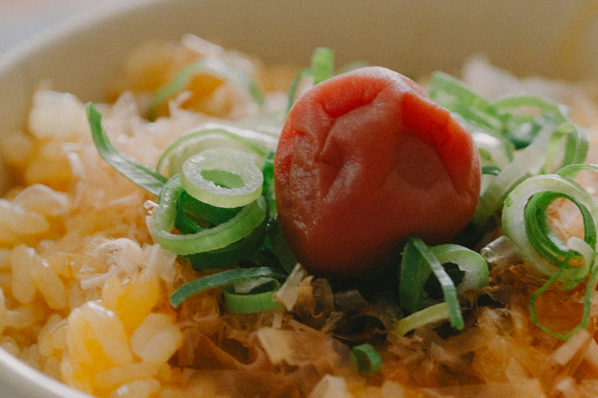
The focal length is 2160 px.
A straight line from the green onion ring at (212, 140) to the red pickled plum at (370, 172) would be 3.5 cm long.
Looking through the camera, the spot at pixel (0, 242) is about 31.0 cm away.
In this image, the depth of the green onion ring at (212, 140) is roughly 31.0 cm.
